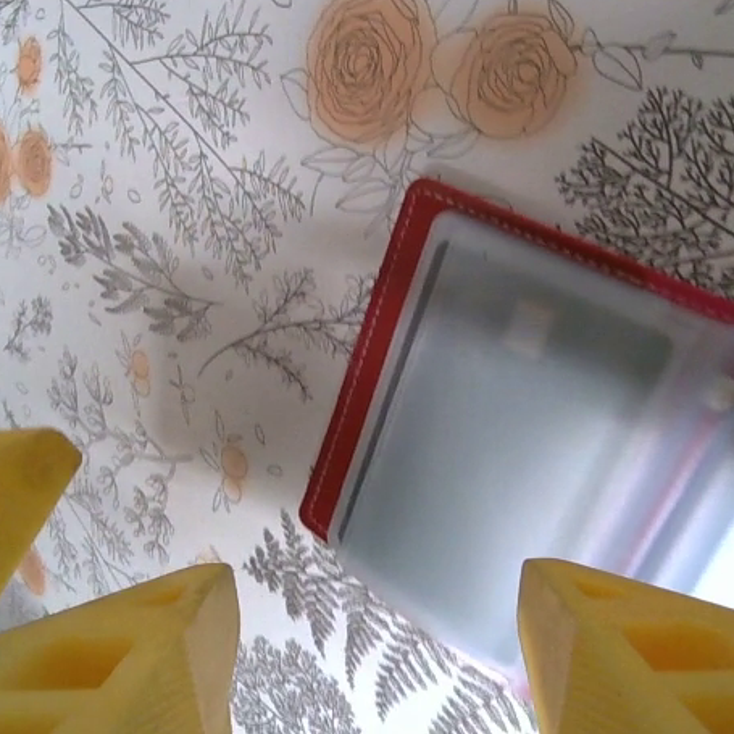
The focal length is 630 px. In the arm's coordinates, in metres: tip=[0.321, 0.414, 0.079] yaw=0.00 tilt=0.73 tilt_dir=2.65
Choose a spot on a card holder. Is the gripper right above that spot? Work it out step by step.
Card holder: at (550, 399)
Going straight down, the gripper lands at: (536, 486)
Offset right in the image ≈ 0.004 m
Offset up in the image ≈ 0.020 m
Image right, in the arm's axes = (cos(yaw), sin(yaw)) = (cos(0.00), sin(0.00)) = (1.000, 0.000)
Image up, in the arm's axes = (-sin(yaw), cos(yaw)) = (0.000, 1.000)
Move = offset right · image right + offset up · image up = 0.004 · (1.000, 0.000) + 0.020 · (0.000, 1.000) = (0.004, 0.020) m
New position = tip + move = (0.321, 0.414) + (0.004, 0.020) = (0.325, 0.434) m
Distance to move = √(0.004² + 0.020²) = 0.02040 m
Lined up (within 0.02 m)? 0.02040 ≥ 0.02, so no
